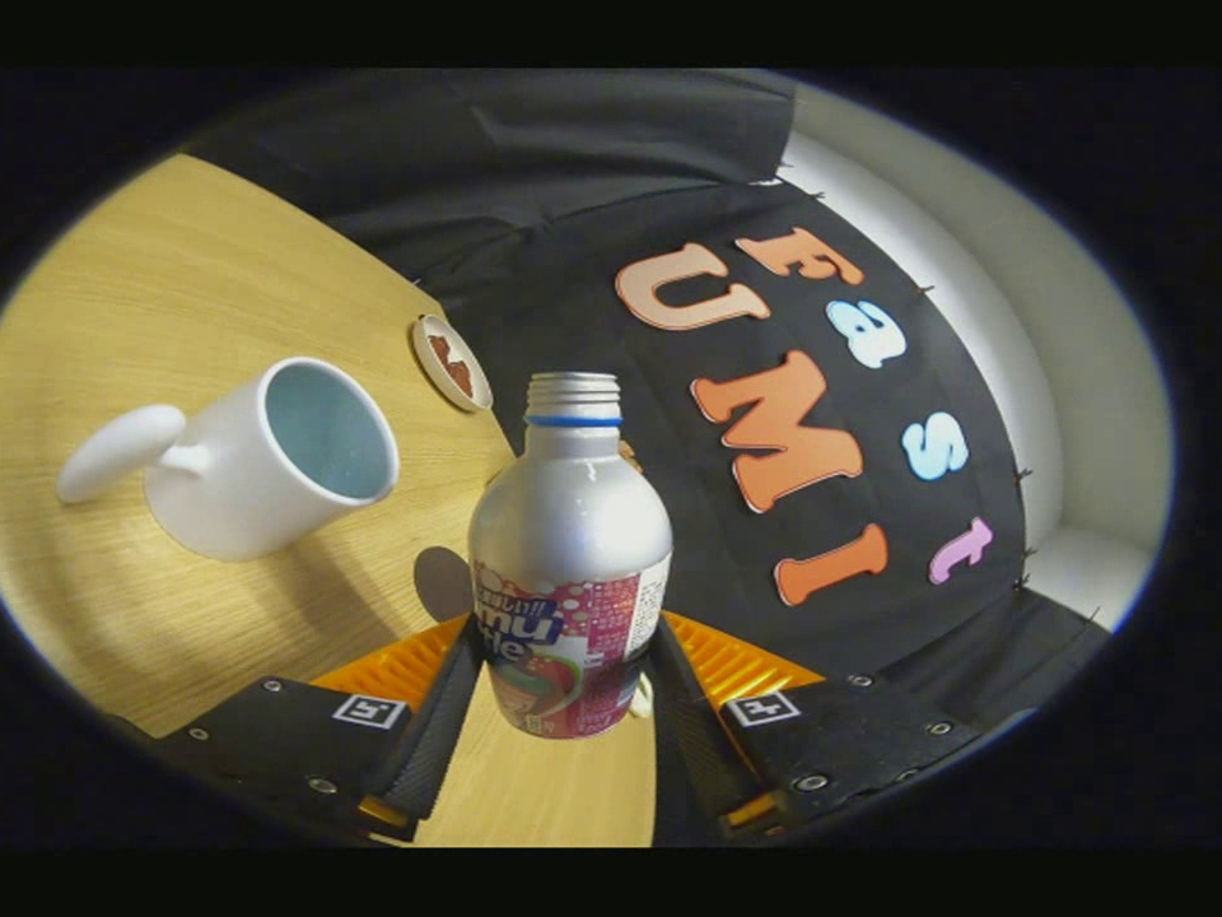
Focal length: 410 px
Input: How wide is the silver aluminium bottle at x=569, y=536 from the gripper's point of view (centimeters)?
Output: 6.0 centimetres
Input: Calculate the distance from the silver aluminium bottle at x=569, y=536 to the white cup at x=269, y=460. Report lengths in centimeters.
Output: 10.1 centimetres
